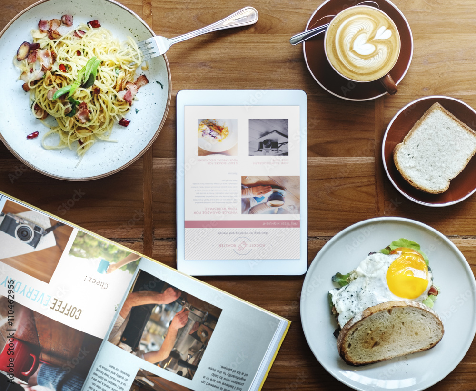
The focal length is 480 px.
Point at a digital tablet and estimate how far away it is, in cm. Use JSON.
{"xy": [242, 182], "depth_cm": 64.8}
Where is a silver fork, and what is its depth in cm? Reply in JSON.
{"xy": [225, 23], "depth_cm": 63.2}
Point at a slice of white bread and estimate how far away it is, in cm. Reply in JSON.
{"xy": [389, 332], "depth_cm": 62.9}
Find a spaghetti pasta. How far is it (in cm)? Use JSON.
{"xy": [89, 85], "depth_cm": 59.2}
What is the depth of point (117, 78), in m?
0.607
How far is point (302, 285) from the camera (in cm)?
65.0
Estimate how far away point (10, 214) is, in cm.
62.3
